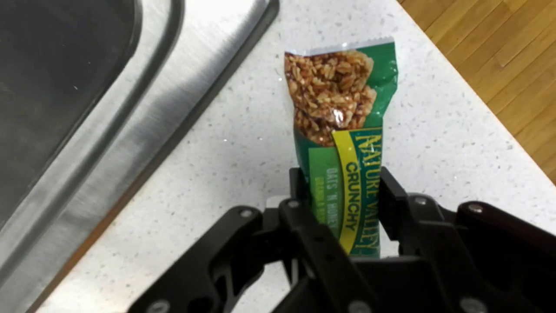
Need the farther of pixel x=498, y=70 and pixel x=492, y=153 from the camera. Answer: Pixel x=498, y=70 is the more distant one.
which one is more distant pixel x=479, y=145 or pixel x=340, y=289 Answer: Pixel x=479, y=145 lies farther out.
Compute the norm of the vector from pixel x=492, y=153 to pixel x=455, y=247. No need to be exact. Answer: Estimated: 15 centimetres.
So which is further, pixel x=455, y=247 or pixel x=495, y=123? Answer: Pixel x=495, y=123, by depth.
